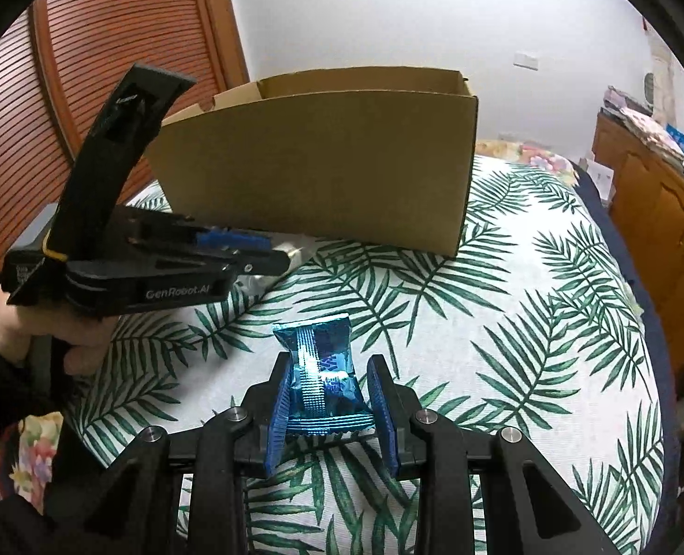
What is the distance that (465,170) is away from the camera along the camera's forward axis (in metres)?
0.16

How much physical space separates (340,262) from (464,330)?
0.346 feet

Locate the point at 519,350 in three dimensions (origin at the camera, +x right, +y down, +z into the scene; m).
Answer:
(0.112, 0.044, 0.150)

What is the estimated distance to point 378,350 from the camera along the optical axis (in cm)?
16.5

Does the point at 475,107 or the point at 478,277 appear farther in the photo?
the point at 478,277

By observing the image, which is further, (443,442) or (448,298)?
(448,298)

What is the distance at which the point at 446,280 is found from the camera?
0.20m

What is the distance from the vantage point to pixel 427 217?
0.19m

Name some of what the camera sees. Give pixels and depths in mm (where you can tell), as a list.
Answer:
- shiny blue snack packet (320, 373): 116 mm
- slatted wooden door (104, 71)
- open-topped cardboard box (319, 164): 190 mm

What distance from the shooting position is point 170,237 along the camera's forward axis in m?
0.17

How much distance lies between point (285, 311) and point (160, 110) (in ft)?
0.48

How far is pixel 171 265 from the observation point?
0.387 ft

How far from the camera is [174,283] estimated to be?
0.11 m

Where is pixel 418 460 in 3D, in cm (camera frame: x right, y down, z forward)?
(2.2, 5.0, 6.5)

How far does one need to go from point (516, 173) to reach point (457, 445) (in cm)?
36.6

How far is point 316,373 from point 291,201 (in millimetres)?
151

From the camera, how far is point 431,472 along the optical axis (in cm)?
5.7

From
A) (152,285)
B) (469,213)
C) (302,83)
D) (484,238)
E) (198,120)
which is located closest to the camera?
(152,285)
